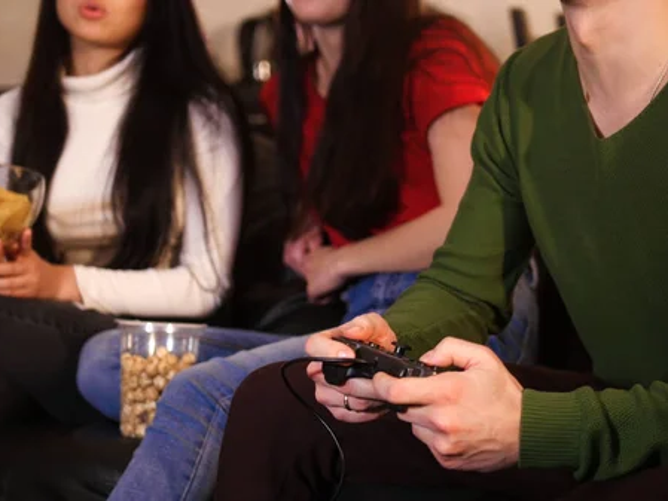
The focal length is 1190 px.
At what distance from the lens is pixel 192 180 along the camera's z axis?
189 cm

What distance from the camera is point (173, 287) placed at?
1.85 metres

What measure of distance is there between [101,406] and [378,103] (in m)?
0.58

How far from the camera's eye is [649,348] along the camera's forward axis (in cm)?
117

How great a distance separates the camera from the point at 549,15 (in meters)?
2.76

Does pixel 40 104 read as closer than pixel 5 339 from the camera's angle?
No

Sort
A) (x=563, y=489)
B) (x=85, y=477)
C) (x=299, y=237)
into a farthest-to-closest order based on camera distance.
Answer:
(x=299, y=237), (x=85, y=477), (x=563, y=489)

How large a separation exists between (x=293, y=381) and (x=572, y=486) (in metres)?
0.30

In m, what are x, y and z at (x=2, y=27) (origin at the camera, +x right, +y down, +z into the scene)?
(-1.01, -0.68, 3.61)

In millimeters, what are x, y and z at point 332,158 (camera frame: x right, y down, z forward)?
(-2, -136, 1757)

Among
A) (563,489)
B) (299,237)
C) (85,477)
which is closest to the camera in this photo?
(563,489)

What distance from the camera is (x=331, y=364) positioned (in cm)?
107

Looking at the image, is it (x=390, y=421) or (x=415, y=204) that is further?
(x=415, y=204)

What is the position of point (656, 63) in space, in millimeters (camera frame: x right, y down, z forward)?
(304, -176, 1123)

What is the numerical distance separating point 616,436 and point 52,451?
847 millimetres

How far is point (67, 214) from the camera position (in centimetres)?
196

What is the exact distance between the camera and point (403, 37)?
5.65 ft

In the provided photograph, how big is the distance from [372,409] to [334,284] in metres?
0.64

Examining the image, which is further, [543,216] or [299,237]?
[299,237]

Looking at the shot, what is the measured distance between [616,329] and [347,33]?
720 millimetres

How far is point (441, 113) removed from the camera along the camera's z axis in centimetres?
164

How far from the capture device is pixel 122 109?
1.99 meters

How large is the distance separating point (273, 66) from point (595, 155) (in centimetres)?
91
